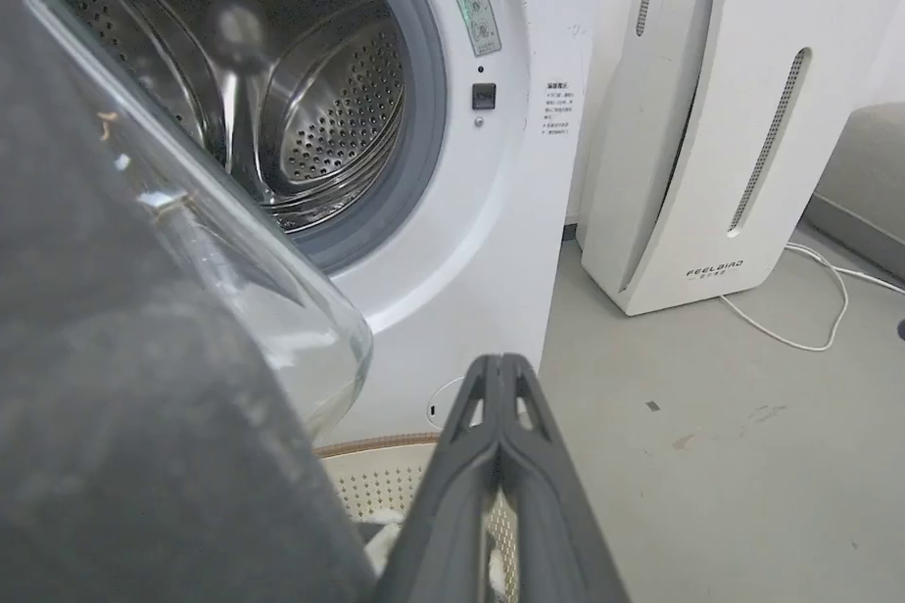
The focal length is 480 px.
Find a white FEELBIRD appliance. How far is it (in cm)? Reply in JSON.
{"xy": [743, 69], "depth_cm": 66.9}
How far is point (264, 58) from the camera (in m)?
0.645
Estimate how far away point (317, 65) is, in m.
0.673
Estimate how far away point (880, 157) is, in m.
1.105
